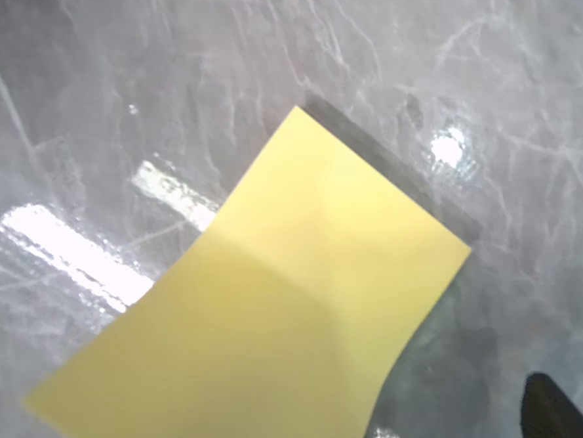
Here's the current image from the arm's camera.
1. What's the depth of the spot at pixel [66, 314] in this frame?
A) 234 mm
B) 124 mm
B
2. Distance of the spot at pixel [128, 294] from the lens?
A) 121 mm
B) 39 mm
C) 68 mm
A
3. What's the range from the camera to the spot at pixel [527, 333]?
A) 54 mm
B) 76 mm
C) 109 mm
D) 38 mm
C
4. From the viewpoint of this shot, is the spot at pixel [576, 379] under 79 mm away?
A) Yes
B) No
B
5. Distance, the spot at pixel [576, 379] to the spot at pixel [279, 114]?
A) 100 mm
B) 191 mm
A
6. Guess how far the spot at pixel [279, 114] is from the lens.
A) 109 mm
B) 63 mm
A
